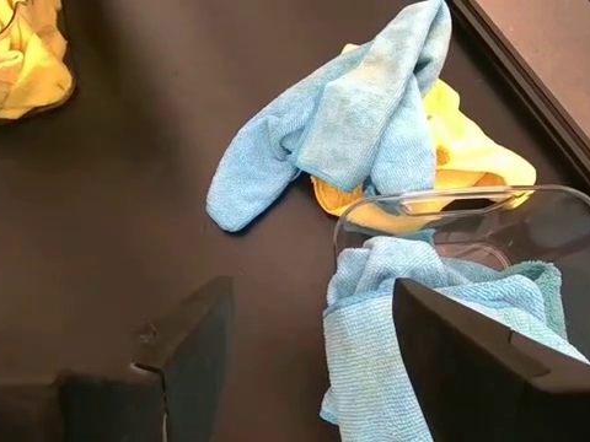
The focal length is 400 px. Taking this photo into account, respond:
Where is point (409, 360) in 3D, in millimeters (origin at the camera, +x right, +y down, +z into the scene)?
(27, 33, 96)

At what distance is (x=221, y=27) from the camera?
1.424 ft

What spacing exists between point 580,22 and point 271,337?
1.694m

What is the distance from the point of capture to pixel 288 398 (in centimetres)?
32.1

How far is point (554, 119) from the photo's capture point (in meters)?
0.375

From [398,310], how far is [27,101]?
412 mm

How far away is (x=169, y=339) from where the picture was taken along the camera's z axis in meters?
0.066

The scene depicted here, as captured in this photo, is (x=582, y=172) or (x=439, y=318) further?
(x=582, y=172)

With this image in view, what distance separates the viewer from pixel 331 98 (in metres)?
0.330

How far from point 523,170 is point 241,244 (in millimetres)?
249

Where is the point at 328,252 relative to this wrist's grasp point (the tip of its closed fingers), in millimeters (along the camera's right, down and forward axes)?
(23, 9, 246)

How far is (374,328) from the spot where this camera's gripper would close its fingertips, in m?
0.102

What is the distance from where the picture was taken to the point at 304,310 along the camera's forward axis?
0.342m

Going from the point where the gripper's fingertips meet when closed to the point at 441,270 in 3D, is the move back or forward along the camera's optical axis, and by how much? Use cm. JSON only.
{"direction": "forward", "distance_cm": 12.4}

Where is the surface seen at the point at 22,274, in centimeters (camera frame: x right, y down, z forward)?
(-25.4, 5.0, 35.9)

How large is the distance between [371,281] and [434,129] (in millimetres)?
157

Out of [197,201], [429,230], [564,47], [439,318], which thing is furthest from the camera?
[564,47]

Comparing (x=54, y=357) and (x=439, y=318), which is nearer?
(x=439, y=318)

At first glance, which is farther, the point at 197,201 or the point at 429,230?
the point at 197,201

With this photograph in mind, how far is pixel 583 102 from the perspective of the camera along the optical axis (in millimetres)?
1338

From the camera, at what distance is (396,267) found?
0.756 feet

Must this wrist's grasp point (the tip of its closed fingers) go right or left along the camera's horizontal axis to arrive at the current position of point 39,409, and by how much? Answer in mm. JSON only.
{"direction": "left", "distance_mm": 29}

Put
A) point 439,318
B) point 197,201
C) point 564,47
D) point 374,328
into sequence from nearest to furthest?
point 439,318 → point 374,328 → point 197,201 → point 564,47

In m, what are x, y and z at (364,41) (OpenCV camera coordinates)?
(0.073, -0.189, 0.421)

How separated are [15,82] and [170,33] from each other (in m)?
0.165

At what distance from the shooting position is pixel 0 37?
0.325 m

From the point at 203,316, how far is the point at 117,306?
0.312 meters
